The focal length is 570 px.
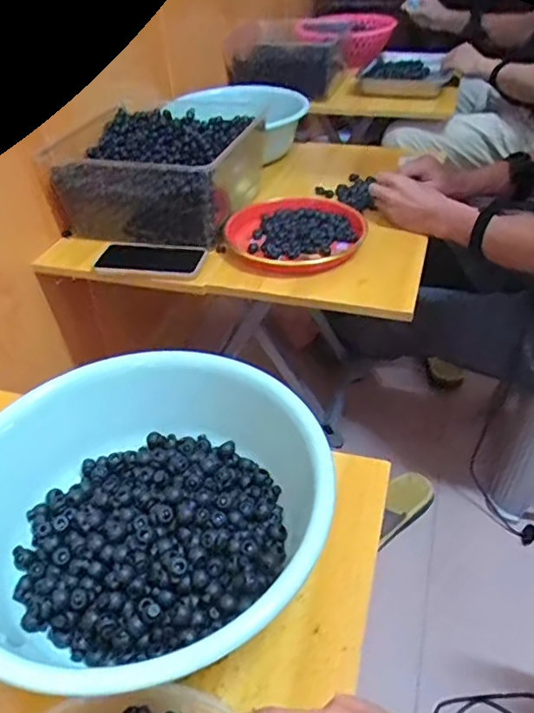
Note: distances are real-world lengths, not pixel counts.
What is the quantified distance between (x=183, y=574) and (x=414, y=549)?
0.74 m

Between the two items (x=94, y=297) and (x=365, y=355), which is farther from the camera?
(x=365, y=355)

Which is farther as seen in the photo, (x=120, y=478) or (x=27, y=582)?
(x=120, y=478)

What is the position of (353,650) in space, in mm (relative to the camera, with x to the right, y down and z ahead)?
(65, 221, 430)

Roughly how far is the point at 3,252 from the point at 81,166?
180 mm

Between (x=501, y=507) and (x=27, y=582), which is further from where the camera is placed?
(x=501, y=507)

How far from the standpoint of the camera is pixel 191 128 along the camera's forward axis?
101.1 cm

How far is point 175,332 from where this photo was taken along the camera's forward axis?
1.11 meters

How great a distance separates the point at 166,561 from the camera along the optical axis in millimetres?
456

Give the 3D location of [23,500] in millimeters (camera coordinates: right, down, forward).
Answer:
(-218, 129, 510)

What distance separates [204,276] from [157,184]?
155 mm

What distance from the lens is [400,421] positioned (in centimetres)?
145.3

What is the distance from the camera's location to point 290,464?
0.52m

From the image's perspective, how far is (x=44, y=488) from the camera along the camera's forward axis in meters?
0.53

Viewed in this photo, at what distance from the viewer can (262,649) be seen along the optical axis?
436 mm

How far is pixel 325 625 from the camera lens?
0.45 m

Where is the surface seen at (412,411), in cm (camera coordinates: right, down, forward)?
(36.0, 13.6, 141.4)

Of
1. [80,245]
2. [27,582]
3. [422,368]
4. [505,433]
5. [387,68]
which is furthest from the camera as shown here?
[387,68]

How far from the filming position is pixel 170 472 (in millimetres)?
527

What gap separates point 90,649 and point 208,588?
9.6cm

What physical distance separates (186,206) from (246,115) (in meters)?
0.23

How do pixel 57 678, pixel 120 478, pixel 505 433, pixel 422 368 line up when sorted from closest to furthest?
pixel 57 678
pixel 120 478
pixel 505 433
pixel 422 368

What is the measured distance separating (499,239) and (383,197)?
0.637 feet
